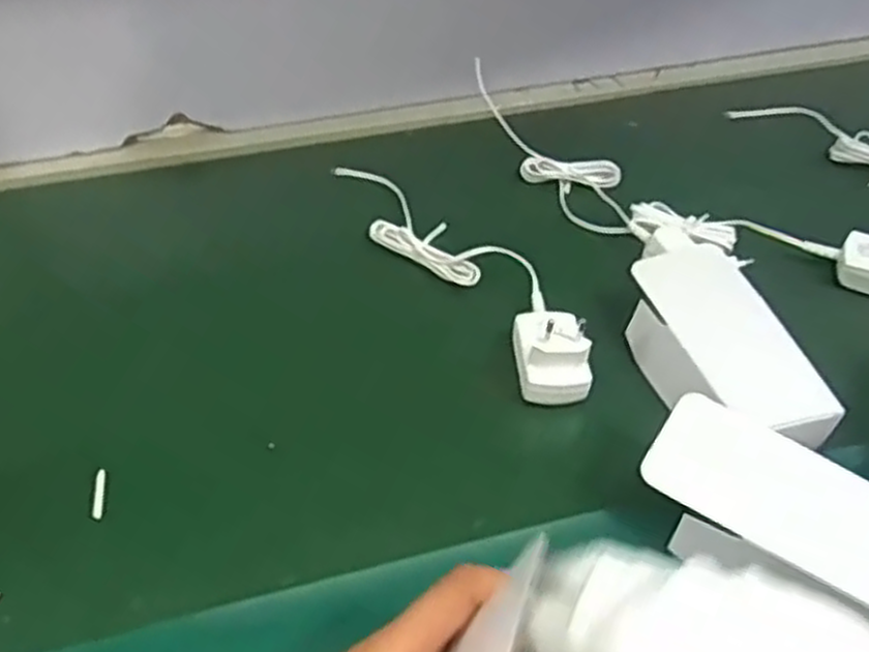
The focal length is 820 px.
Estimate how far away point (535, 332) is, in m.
0.537
